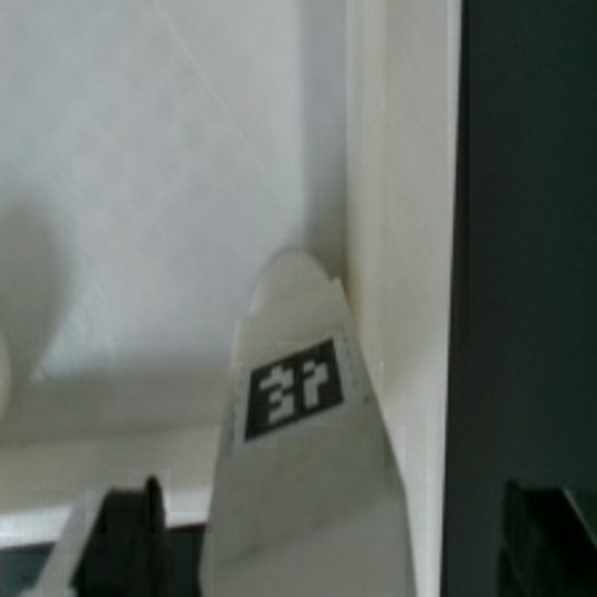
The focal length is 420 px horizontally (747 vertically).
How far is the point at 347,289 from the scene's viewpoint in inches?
5.87

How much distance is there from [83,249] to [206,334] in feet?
0.142

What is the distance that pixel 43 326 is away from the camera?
0.475ft

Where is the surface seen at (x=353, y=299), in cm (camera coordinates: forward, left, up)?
(14.0, -1.7, -0.1)

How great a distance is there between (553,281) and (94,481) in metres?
0.174

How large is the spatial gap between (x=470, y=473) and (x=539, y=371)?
0.115 feet

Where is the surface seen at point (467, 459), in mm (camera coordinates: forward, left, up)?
(171, -67, -38)

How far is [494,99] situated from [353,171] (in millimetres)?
52

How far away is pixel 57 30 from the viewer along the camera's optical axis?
0.427 ft

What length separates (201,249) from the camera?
0.475 ft

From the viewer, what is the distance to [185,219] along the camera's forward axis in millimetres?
143

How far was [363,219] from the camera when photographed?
12.2 cm

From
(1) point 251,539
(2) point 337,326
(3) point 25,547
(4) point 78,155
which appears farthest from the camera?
(3) point 25,547

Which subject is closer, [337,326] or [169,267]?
[337,326]

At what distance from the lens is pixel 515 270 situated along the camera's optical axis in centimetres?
15.9

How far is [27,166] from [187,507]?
81 mm

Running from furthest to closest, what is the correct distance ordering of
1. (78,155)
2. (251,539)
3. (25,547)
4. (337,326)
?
(25,547) > (78,155) > (337,326) > (251,539)

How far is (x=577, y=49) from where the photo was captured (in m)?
0.147

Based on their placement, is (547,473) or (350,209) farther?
(547,473)

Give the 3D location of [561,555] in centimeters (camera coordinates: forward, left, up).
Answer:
(7.1, -4.4, -2.5)

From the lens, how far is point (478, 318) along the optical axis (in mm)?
161

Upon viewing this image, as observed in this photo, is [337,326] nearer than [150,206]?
Yes
